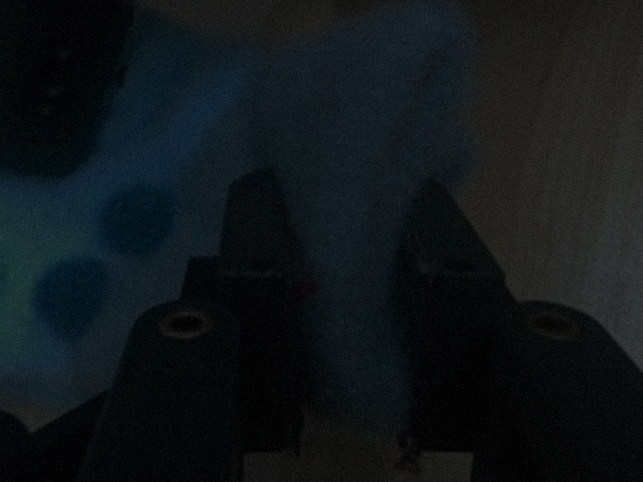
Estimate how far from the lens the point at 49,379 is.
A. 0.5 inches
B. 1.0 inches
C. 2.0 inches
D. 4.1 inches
D.
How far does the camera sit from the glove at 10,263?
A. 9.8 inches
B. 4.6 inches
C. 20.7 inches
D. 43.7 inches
B.
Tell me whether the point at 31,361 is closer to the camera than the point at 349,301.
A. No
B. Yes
A.
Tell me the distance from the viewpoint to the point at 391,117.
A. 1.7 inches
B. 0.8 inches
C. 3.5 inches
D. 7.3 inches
C.
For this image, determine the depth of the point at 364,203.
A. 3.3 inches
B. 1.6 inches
A.
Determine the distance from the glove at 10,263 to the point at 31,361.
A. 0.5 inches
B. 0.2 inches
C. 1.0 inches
C.
